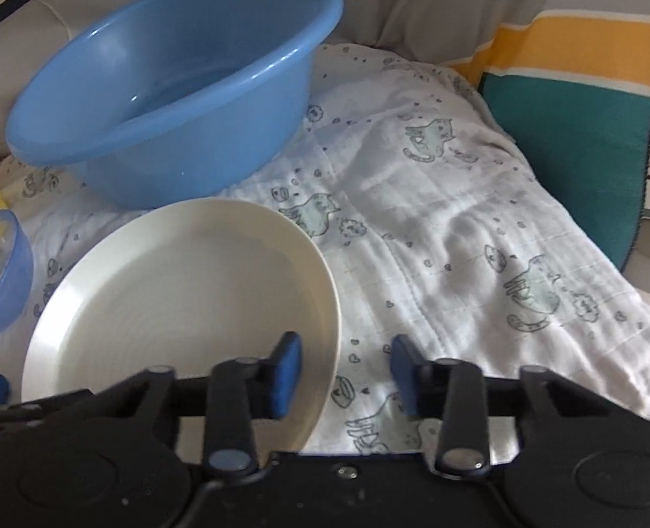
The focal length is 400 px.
Input: Can you tell how far pixel (605, 408) is from the camera? Reply in plain English.
Output: Along the camera's viewing axis, pixel (605, 408) is 2.5 inches out.
Input: Give me the depth of pixel (225, 434). Reply in plain English.
Output: In this image, the depth of pixel (225, 434) is roughly 2.6 inches.
Input: Determine the distance from pixel (434, 323) to pixel (605, 408). Reply in plain English.
Output: A string stretched from pixel (434, 323) to pixel (605, 408) would measure 4.5 inches.
Input: How far off is pixel (410, 164) from whoever took this picture? Reply in plain English.
Output: The distance between the lens and pixel (410, 164) is 9.6 inches.
